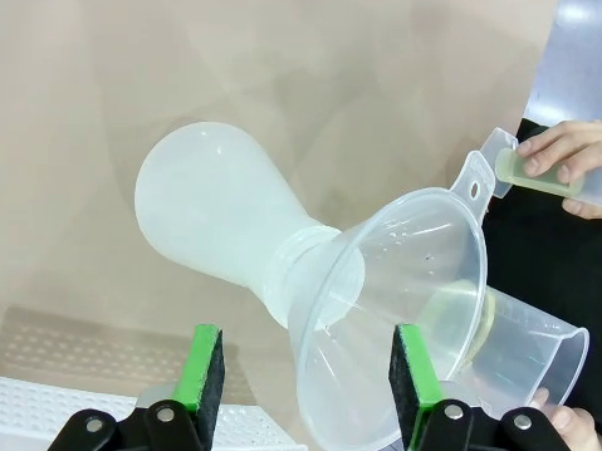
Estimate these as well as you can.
Can you measure the funnel at (388, 300) to the surface at (127, 430)?
[A] 4.6 cm
[B] 2.9 cm
[C] 11.9 cm
[D] 7.4 cm
Answer:
C
Do you think the surface at (576, 63) or the surface at (127, 430) is closer to the camera?
[A] the surface at (576, 63)
[B] the surface at (127, 430)
Answer:
B
Let me know the depth of the surface at (448, 68).
[A] 10.1 cm
[B] 83.0 cm
[C] 20.4 cm
[D] 41.1 cm
Answer:
D
Please give distance of the surface at (400, 40) from the surface at (576, 63).
[A] 246.6 cm
[B] 424.5 cm
Answer:
A
Could you check which is nearer to the camera, the funnel at (388, 300) or the surface at (396, 113)?
[A] the surface at (396, 113)
[B] the funnel at (388, 300)
Answer:
B
